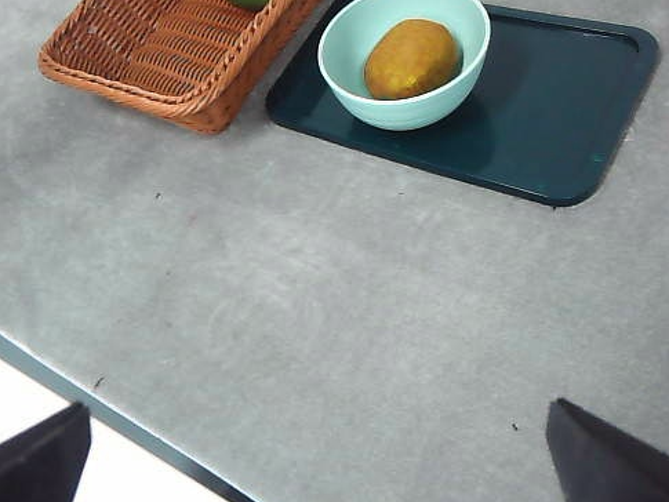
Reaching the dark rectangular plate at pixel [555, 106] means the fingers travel 16.8 centimeters to the right, 2.1 centimeters up and 35.1 centimeters forward.
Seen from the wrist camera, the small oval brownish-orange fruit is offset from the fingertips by 6.6 centimeters to the right.
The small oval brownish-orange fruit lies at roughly 43.8 centimeters from the camera.
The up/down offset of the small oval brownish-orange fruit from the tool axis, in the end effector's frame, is 5.4 centimeters up.
